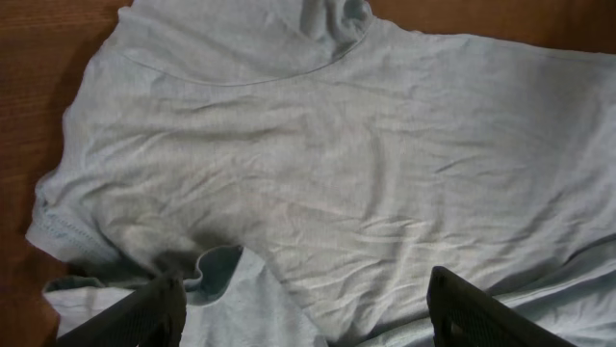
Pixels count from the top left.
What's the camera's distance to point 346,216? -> It's 260 millimeters away.
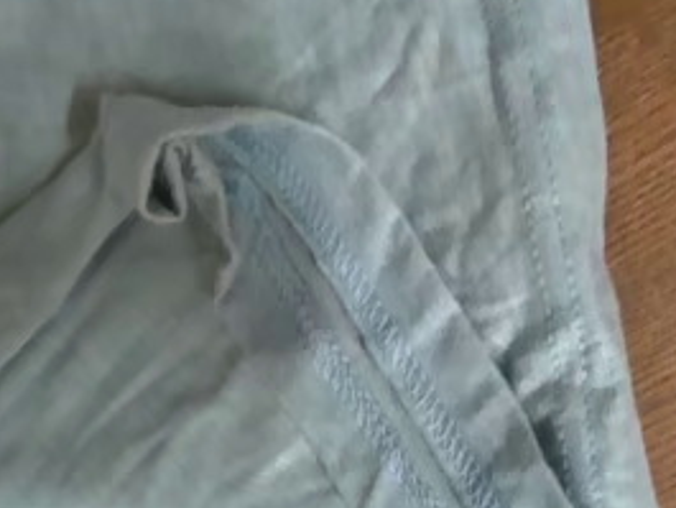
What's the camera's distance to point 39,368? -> It's 201 millimeters away.
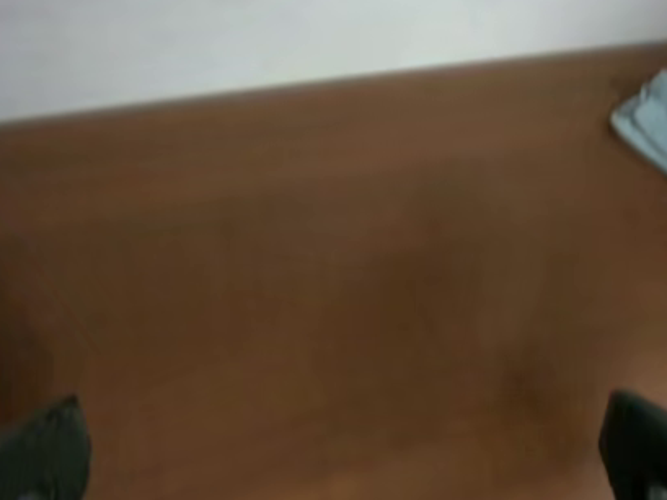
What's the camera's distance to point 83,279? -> It's 460 millimeters away.
